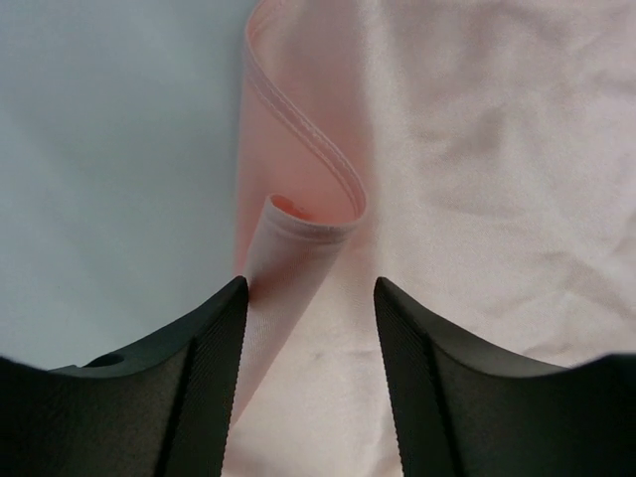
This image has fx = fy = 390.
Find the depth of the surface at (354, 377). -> 0.205 meters.
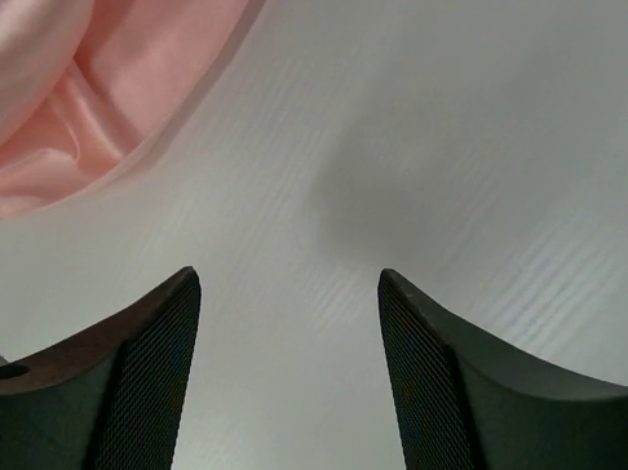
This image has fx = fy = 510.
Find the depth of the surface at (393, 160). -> 0.229 meters.
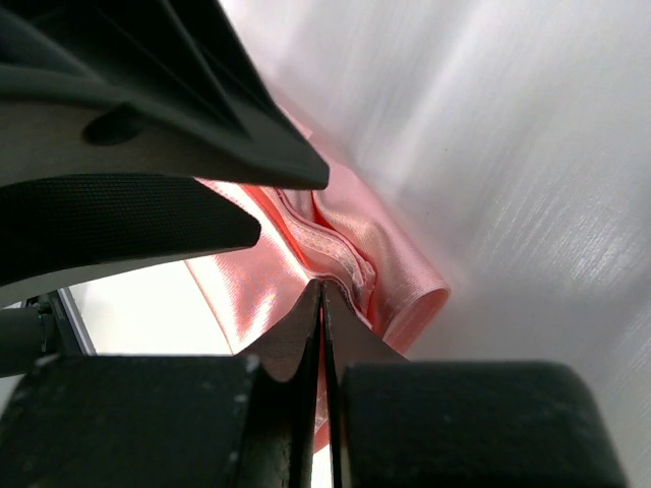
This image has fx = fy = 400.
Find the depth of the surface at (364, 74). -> 0.154 meters.
